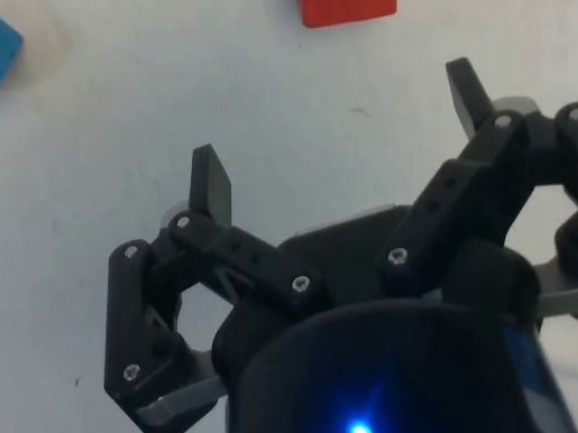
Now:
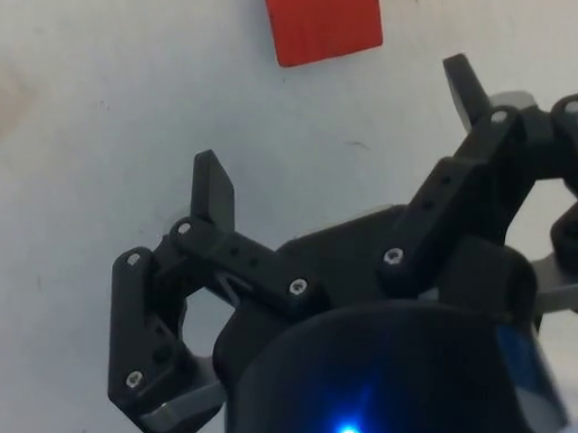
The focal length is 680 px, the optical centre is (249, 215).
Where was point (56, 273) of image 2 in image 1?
[73, 218]
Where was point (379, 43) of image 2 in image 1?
[394, 11]
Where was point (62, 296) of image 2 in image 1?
[76, 242]
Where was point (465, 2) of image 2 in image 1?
out of view
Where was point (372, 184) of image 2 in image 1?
[371, 151]
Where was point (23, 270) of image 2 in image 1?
[42, 214]
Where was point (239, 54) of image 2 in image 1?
[263, 19]
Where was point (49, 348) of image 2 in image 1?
[59, 293]
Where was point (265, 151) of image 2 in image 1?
[278, 113]
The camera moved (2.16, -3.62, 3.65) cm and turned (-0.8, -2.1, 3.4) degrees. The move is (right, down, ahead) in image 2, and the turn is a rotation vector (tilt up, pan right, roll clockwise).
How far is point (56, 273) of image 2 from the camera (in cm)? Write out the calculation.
Same point in image 1: (73, 218)
Lens distortion: small
Corrected for the turn = (73, 218) rotated by (0.8, 2.1, -3.4) degrees = (100, 218)
Disparity in y = 218 - 273 = -55 px
Pixels from centre = 218 - 215 = 3 px
Depth = (focal length * move down - pixels from centre * move ahead) / disparity = (680 * (-3.62) - 3 * 3.65) / (-55) = (-2461.6 - 10.95) / (-55) = -2472.55 / (-55) = 45.0 cm
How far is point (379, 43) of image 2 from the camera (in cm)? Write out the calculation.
Same point in image 1: (394, 11)
Lens distortion: small
Corrected for the turn = (394, 11) rotated by (0.8, 2.1, -3.4) degrees = (408, -10)
Disparity in y = -10 - 43 = -53 px
Pixels from centre = -10 - 215 = -225 px
Depth = (focal length * move down - pixels from centre * move ahead) / disparity = (680 * (-3.62) - (-225) * 3.65) / (-53) = (-2461.6 - (-821.25)) / (-53) = -1640.35 / (-53) = 30.9 cm
